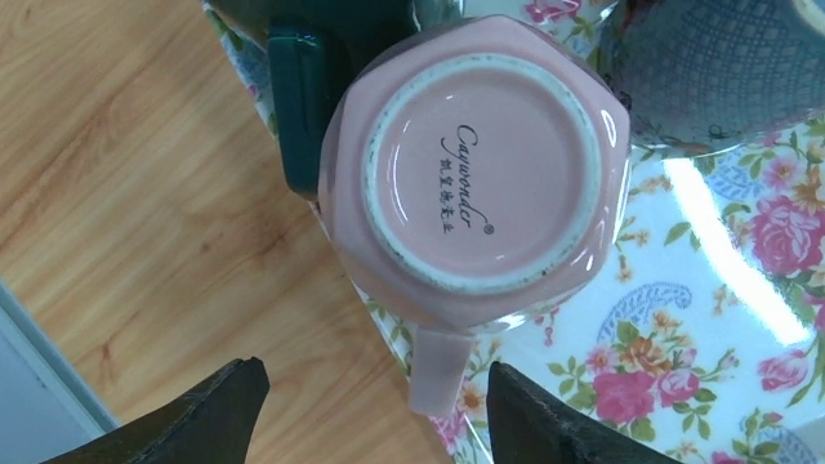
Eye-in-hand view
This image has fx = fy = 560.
Please work out how wide the mug at 476,156 is. [m] Digits only.
Answer: 0.065
How far does the mug at 476,156 sit from the floral tray at 727,349 (m)? Digits only.
Answer: 0.171
